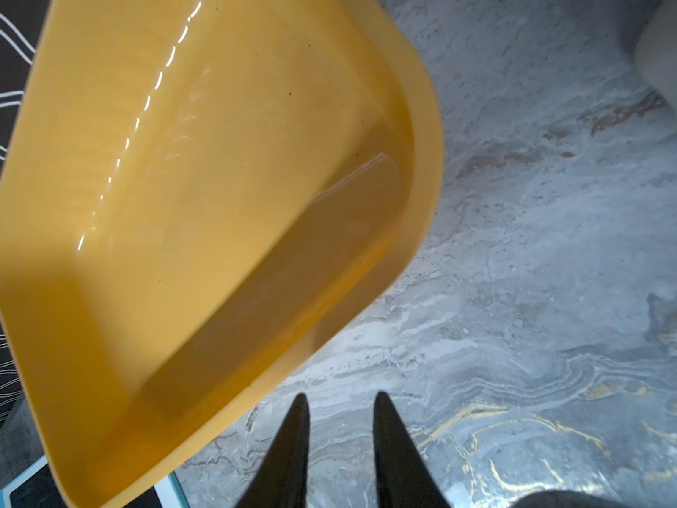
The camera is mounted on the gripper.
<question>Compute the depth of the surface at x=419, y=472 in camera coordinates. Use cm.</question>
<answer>Approximately 6.4 centimeters</answer>
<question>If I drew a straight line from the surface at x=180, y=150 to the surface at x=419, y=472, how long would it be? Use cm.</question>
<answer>Approximately 23.2 centimeters</answer>
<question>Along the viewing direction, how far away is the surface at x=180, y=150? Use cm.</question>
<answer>Approximately 21.2 centimeters</answer>
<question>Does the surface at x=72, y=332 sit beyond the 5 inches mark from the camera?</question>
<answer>Yes</answer>
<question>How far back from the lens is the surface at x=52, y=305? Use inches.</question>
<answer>Approximately 10.3 inches</answer>
